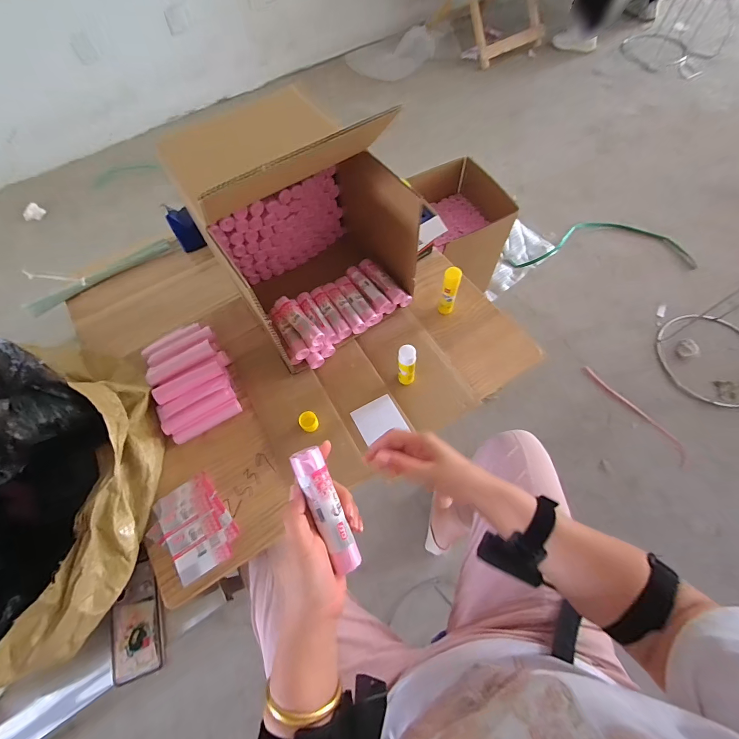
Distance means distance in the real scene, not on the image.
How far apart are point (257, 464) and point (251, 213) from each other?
1.501 ft

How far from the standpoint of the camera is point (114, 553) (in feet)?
1.76

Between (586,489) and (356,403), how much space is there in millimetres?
808

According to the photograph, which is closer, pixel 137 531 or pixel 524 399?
pixel 137 531

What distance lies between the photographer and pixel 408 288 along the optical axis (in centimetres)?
71.1

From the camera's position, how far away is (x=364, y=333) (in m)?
0.73

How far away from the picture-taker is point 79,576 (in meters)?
0.47

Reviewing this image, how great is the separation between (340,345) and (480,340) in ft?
0.93

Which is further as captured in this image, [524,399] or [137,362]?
[524,399]

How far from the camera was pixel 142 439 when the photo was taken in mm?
602

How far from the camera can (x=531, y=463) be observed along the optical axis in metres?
0.60

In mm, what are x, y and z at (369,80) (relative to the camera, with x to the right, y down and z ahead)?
(1, -1734, 2091)

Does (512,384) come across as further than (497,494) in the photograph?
Yes

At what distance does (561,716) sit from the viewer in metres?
0.23

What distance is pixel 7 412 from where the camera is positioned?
442mm

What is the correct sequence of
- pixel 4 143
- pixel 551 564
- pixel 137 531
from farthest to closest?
pixel 4 143 → pixel 137 531 → pixel 551 564

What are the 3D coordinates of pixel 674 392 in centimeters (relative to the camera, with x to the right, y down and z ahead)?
(102.0, 7.5, 116.6)

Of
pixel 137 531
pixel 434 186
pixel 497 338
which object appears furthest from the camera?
pixel 434 186

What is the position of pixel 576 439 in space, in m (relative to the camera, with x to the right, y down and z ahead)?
(0.646, 0.217, 1.089)

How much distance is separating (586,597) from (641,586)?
5.0 cm

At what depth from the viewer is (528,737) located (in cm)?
22.4

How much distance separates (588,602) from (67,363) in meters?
0.87

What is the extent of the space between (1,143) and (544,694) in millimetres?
2919
